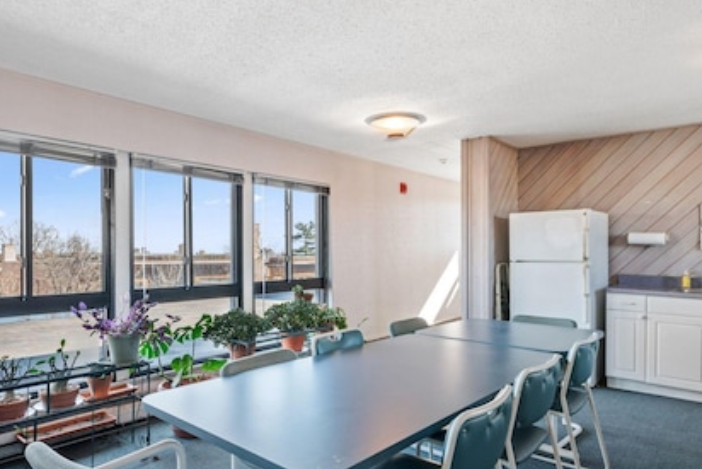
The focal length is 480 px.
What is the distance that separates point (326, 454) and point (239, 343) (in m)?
2.50

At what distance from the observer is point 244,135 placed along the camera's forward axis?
14.2 feet

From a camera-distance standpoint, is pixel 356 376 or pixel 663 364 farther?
pixel 663 364

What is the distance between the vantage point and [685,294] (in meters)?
4.21

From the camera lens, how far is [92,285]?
3.31 m

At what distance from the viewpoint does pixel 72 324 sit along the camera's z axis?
3191 millimetres

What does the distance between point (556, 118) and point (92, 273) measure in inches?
156

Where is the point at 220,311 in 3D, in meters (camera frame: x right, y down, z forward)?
(-1.20, 0.71, 4.24)

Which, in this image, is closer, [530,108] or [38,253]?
[38,253]

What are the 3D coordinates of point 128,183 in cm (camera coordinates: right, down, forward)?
(-168, -38, 349)

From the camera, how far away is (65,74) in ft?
9.65

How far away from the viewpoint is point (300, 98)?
3506 millimetres

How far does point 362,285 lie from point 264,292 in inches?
56.6

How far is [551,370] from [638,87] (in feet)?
7.99

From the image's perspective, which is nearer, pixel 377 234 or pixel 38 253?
pixel 38 253

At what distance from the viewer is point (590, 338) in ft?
9.00

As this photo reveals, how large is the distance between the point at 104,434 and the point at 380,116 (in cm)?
312

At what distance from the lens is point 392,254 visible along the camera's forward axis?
6151 mm

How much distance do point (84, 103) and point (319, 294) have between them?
2947 mm

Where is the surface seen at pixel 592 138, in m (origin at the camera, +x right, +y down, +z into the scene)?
(2.43, -0.95, 5.11)

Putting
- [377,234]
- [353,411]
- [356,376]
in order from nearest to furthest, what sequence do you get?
[353,411] < [356,376] < [377,234]

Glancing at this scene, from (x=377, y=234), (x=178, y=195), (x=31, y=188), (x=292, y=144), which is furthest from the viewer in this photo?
(x=377, y=234)

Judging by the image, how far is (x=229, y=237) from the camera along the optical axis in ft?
14.1
